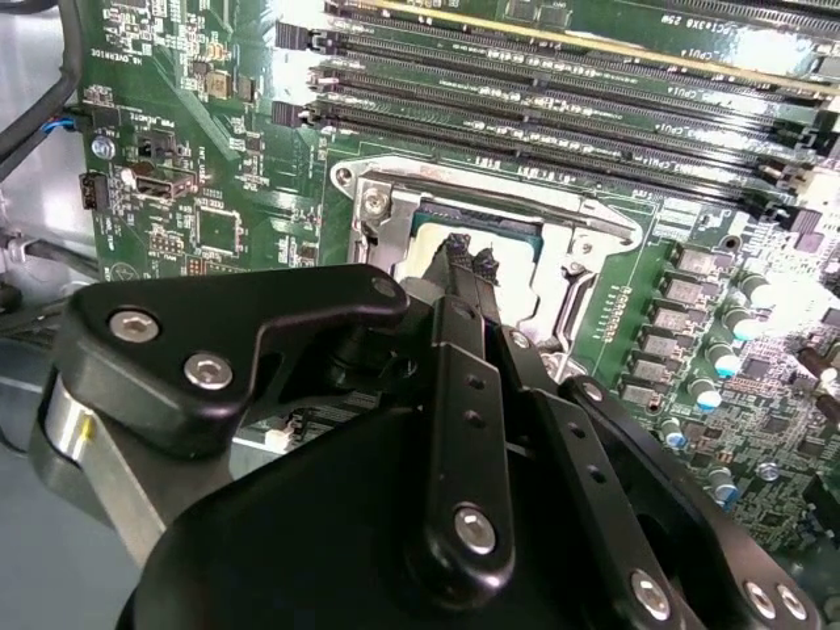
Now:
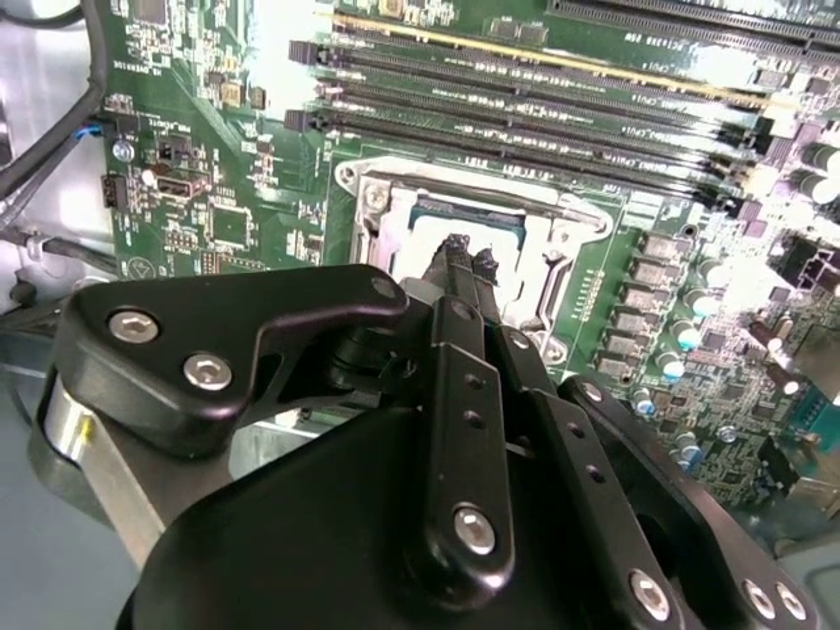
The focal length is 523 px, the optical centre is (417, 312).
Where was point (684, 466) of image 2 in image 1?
[718, 503]
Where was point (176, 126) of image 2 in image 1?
[159, 121]
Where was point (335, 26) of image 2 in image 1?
[327, 6]
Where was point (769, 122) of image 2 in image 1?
[832, 117]
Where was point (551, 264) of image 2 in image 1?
[571, 278]
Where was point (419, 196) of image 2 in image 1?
[423, 200]
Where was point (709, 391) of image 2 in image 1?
[748, 424]
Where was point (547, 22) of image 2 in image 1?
[571, 3]
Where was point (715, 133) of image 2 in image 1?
[766, 130]
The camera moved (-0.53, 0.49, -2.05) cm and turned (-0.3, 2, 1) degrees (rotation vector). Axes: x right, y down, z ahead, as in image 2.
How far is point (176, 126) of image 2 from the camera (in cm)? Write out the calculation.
Same point in image 1: (159, 121)
Lens distortion: small
Without the rotation = (159, 121) rotated by (0.3, -2, -1) degrees = (132, 119)
Shift in x = 132 - 176 = -44 px
Pixels from centre = 132 - 417 = -285 px
Depth = (focal length * move right - pixels from centre * move ahead) / shift = (523 * (-0.53) - (-285) * (-2.05)) / (-44) = (-277.19 - 584.25) / (-44) = -861.44 / (-44) = 19.6 cm
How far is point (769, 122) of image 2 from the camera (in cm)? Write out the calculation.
Same point in image 1: (832, 117)
Lens distortion: small
Without the rotation = (832, 117) rotated by (0.3, -2, -1) degrees = (800, 112)
Shift in x = 800 - 769 = 31 px
Pixels from centre = 800 - 417 = 383 px
Depth = (focal length * move right - pixels from centre * move ahead) / shift = (523 * (-0.53) - 383 * (-2.05)) / 31 = (-277.19 - (-785.15)) / 31 = 507.96 / 31 = 16.4 cm
